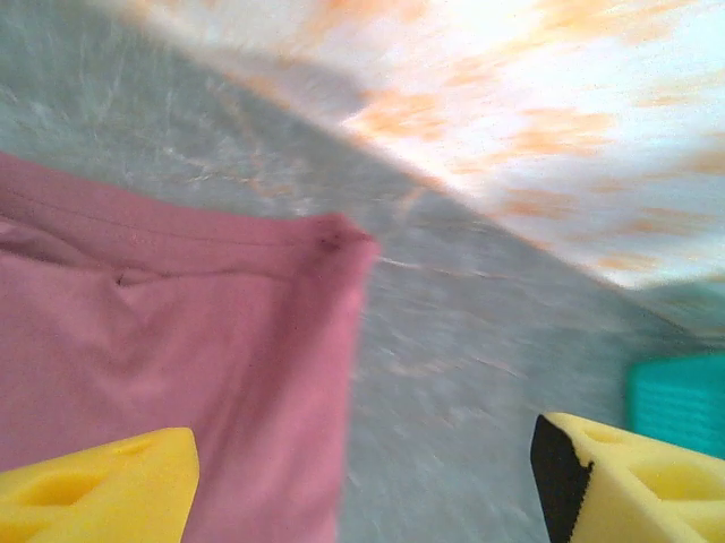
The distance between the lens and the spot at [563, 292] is 417 mm.
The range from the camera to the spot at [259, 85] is 253 mm.
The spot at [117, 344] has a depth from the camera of 205 mm.
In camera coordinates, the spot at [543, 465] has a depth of 85 mm.
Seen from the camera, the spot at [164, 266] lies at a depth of 219 mm.
